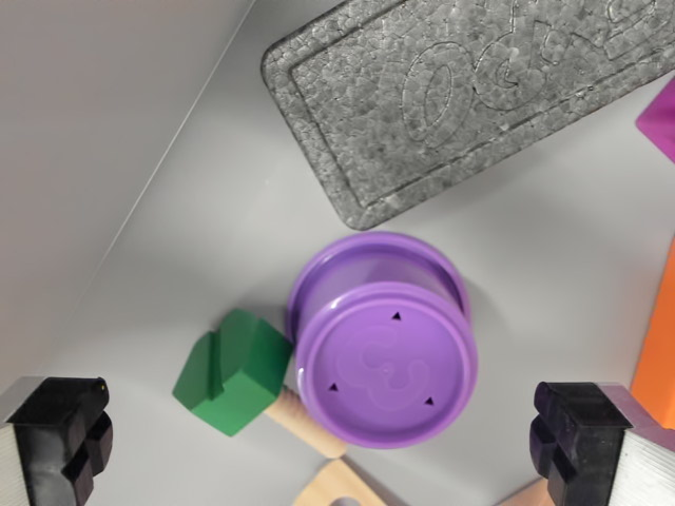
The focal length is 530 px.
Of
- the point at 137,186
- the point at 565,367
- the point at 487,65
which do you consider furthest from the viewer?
the point at 565,367

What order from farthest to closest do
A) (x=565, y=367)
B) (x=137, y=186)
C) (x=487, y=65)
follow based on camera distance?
(x=565, y=367) → (x=137, y=186) → (x=487, y=65)

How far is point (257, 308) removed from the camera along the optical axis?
6.71 inches

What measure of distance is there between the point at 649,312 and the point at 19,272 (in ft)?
0.61

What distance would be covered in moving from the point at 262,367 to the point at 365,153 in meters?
0.07

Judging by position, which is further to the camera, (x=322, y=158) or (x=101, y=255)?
(x=101, y=255)

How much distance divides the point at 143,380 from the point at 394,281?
9.4cm

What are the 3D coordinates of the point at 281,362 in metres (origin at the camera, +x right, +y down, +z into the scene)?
(-0.018, 0.031, 0.154)

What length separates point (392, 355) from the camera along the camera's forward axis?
0.14m

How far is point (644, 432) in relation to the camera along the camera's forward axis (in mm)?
90

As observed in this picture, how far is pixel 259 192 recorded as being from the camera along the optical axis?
0.16 m

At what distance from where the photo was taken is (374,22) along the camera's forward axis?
12.7 centimetres

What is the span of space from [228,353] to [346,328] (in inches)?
1.50

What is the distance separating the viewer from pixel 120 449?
0.601 ft

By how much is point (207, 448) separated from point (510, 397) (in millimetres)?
105

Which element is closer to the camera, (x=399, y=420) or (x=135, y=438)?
(x=399, y=420)

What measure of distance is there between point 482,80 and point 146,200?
0.330ft

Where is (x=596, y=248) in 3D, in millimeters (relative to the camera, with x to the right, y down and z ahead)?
(79, -2, 170)

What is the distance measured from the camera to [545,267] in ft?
0.56

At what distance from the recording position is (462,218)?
0.546ft

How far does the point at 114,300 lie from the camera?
16.8cm

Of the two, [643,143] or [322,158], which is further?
[643,143]

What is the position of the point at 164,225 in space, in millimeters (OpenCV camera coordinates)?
(-55, -9, 162)
